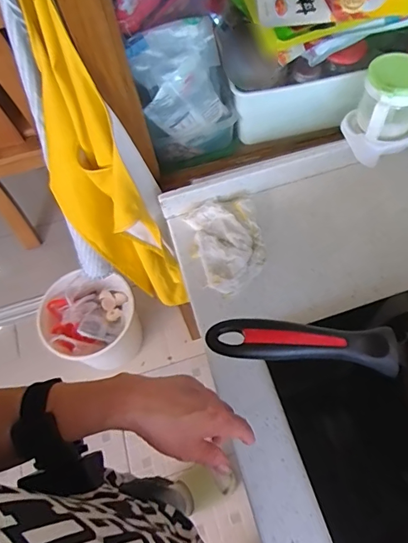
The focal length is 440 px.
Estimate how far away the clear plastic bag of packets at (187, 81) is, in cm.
61.2
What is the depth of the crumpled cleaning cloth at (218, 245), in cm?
63.9
